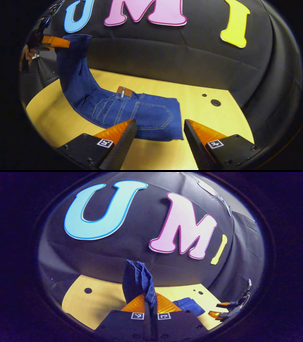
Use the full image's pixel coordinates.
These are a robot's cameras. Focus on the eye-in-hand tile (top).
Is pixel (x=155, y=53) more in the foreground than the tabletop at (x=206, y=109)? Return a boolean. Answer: False
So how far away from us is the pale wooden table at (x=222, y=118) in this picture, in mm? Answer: 271 millimetres
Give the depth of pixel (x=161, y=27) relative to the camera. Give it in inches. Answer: 12.2 inches
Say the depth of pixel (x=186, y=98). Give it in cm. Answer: 40.0 centimetres
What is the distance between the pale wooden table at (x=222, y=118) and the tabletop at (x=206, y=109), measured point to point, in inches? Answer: 3.1 inches
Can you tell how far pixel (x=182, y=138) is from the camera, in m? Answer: 0.217 metres
